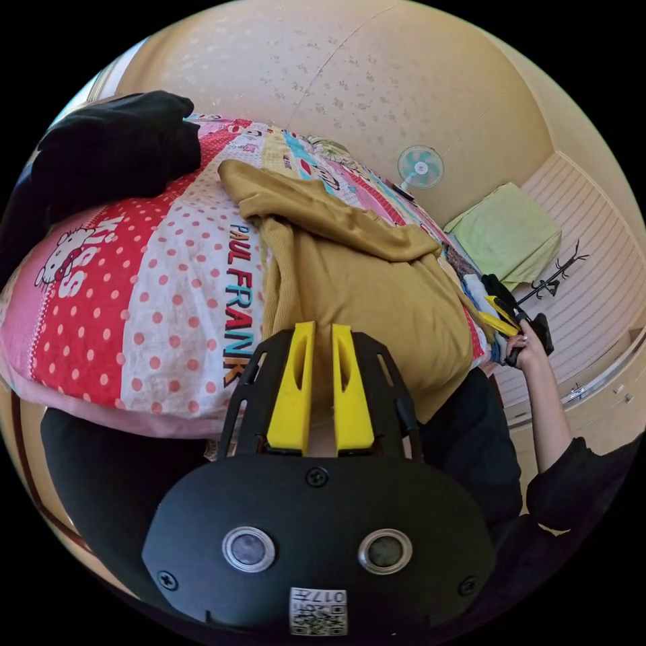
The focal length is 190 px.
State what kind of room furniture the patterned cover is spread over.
A bed
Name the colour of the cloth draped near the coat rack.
Light green
For the log: distance between the surface at (463, 385) and the yellow long sleeve at (356, 282) (mm)? Leave out the unit.
416
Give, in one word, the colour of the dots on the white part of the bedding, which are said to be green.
Pink
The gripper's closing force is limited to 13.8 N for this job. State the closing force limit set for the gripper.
The gripper's closing force limit is 13.8 N.
